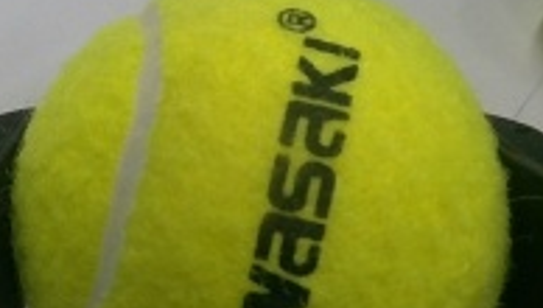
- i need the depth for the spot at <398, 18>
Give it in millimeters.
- The z-distance from the camera to the spot at <398, 18> is 85 millimeters.
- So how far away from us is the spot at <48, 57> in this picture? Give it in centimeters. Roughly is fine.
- From the viewpoint of this photo, the spot at <48, 57> is 20 centimeters away.
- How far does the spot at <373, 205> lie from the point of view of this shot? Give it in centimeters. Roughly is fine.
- The camera is separated from the spot at <373, 205> by 7 centimeters.
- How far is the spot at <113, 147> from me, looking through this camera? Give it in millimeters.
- Seen from the camera, the spot at <113, 147> lies at a depth of 71 millimeters.
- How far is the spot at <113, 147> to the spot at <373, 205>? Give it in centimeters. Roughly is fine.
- A string stretched from the spot at <113, 147> to the spot at <373, 205> would measure 3 centimeters.
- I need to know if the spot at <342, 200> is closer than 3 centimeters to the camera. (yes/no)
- no
